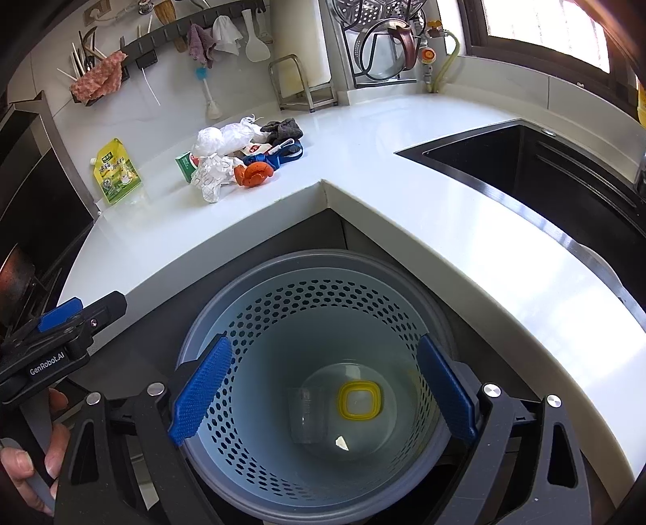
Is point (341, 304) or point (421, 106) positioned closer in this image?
point (341, 304)

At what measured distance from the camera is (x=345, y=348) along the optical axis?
1.283 feet

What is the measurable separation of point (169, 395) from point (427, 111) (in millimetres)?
560

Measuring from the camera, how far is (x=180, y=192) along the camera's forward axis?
340mm

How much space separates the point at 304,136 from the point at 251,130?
4.15 inches

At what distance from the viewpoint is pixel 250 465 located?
196mm

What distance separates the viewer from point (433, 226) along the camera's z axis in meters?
0.165

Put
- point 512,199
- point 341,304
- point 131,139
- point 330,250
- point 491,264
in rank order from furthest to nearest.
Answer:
1. point 131,139
2. point 341,304
3. point 330,250
4. point 512,199
5. point 491,264

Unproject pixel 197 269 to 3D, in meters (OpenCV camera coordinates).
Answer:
(-0.130, -0.007, 0.231)

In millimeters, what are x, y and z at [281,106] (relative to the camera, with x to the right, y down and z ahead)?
(-134, -527, 639)

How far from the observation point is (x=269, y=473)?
19.9 centimetres

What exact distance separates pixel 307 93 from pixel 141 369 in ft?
2.089

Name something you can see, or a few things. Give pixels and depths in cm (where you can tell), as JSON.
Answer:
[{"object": "yellow lid", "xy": [360, 400], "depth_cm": 38.1}, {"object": "yellow-green pouch", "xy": [116, 172]}, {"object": "green-and-red milk carton", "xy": [185, 164], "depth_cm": 33.0}, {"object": "dark sink", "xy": [545, 170]}, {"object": "grey-blue perforated trash basket", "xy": [259, 315], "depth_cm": 30.4}, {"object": "orange scrap", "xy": [253, 174], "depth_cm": 25.6}]

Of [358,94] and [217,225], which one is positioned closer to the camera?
[217,225]

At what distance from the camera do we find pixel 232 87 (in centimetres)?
54.2

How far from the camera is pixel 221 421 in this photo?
229 mm

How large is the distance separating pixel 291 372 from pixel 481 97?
80.1cm

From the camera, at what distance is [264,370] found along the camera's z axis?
342 mm
